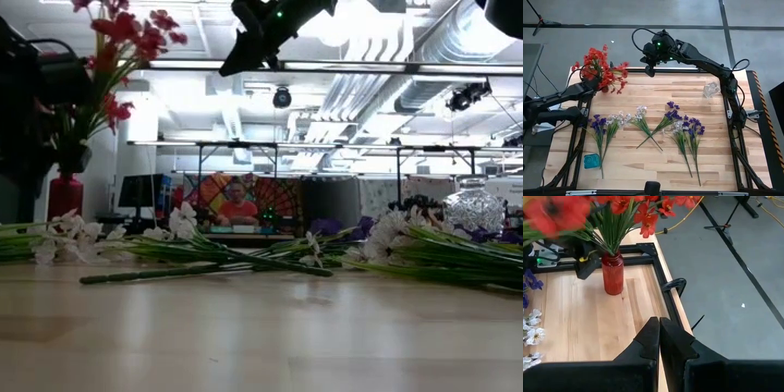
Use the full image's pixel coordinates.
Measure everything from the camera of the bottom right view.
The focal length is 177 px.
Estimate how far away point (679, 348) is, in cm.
6.6
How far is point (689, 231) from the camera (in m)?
2.155
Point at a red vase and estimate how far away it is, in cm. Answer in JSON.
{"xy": [612, 277], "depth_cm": 42.6}
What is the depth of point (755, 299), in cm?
165.8
